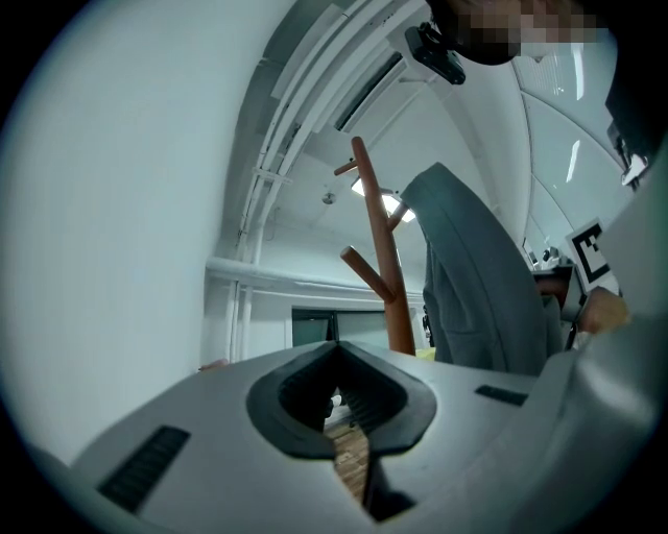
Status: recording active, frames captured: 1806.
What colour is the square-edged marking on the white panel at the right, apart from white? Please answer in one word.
Black
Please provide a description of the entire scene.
The photograph is a wide-angle view of an indoor space with pale walls and pipes running along the ceiling. A brown wooden post with short pegs stands near the centre, with a grey piece of fabric beside it. Part of the gripper fills the foreground, and a person is partly visible at the upper right.
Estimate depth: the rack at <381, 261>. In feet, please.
0.8
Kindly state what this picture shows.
The picture shows a fisheye view from a gripper facing a brown wooden post with pegs and a grey piece of fabric in a pale-walled room.
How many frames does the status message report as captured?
The status message reports 1806 captured frames.
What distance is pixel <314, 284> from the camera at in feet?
6.2
